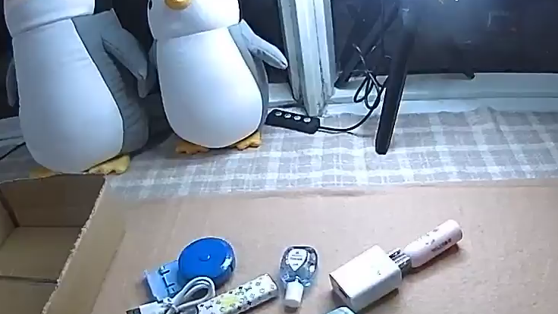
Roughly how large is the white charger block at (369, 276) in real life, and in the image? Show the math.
Real span ~ 5.3 cm
Endpoints: (338, 296), (395, 261)
Span in pixels = sqrt((395 - 338)**2 + (296 - 261)**2) = 67 px
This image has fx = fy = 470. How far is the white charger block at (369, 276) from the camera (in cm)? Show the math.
Distance from the camera = focal length * real span / span in pixels = 470 * 5.3 / 67 = 37.2 cm
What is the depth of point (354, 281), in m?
0.356
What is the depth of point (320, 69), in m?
0.570
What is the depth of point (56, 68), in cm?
47.8
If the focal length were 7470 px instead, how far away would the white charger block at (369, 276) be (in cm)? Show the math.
Distance from the camera = focal length * real span / span in pixels = 7470 * 5.3 / 67 = 590.9 cm
